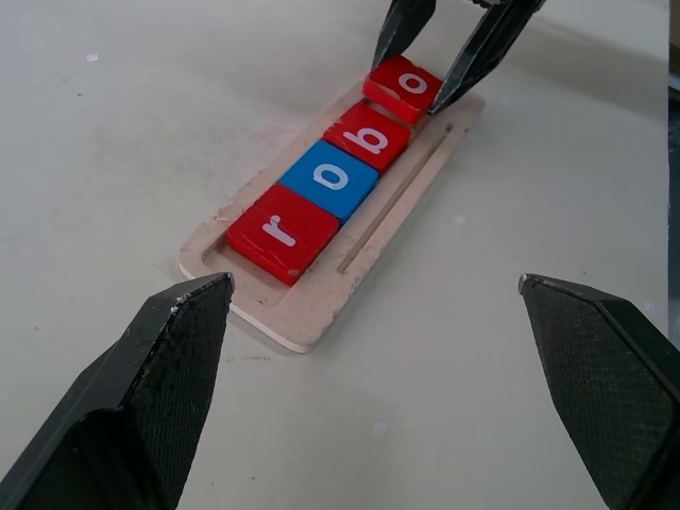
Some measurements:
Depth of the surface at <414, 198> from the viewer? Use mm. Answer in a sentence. It's about 183 mm away.
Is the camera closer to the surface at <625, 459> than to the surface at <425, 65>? yes
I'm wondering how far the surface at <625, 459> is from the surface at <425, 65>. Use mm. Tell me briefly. About 228 mm, straight-line.
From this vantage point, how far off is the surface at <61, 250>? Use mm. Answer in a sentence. I'd estimate 148 mm.
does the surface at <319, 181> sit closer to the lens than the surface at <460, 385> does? no
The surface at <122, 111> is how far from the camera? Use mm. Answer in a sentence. The depth is 188 mm.
